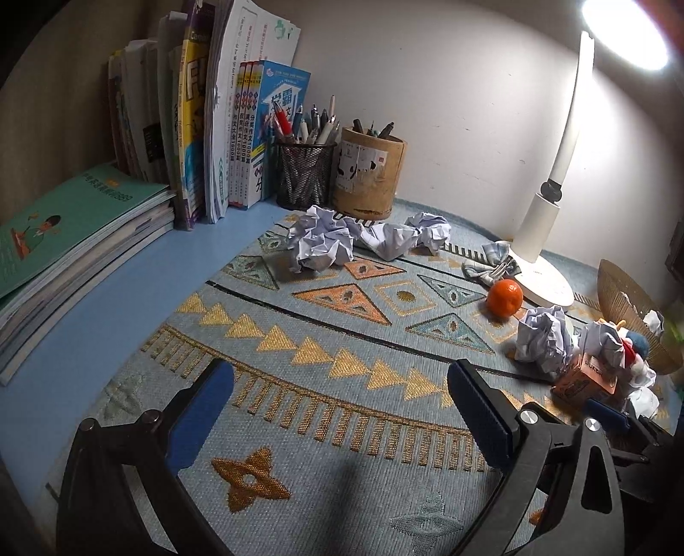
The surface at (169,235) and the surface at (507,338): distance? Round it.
about 40 cm
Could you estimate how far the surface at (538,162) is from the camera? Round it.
about 30 cm
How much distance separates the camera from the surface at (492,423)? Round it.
about 6 cm
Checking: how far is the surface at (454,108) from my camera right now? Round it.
about 31 cm
